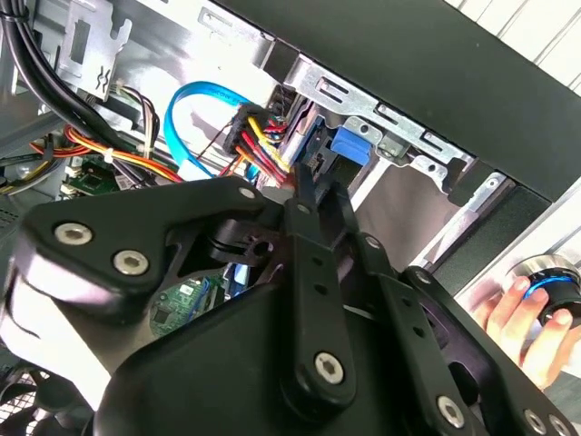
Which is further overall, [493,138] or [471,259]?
[471,259]

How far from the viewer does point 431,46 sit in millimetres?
119

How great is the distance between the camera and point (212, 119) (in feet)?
1.02

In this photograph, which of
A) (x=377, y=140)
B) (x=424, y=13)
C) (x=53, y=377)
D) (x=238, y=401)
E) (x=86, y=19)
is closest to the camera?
(x=238, y=401)

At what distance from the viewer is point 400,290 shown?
0.10 metres

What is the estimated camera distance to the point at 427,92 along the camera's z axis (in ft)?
0.42

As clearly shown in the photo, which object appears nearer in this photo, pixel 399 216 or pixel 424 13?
pixel 424 13

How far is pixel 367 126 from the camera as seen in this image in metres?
0.15

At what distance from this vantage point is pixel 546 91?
125 mm

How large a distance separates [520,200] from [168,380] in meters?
0.15

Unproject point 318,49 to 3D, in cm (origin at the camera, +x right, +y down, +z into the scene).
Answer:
(1.0, -5.7, 12.2)

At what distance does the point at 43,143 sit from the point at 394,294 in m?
0.29

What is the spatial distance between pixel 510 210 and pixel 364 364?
0.11 meters

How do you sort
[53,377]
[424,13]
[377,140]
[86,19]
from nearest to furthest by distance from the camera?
[424,13] → [377,140] → [86,19] → [53,377]

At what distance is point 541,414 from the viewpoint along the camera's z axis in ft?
0.27

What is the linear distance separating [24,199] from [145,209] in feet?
1.06

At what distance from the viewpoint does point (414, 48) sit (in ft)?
0.39

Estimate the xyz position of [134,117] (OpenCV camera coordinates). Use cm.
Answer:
(-13.3, -8.4, 30.6)

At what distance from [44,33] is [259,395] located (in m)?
0.32

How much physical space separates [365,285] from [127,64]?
27.8cm

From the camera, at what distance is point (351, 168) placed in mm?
165

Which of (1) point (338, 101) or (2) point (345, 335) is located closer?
(2) point (345, 335)

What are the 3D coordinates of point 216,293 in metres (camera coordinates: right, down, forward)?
(-0.071, 0.076, 0.348)
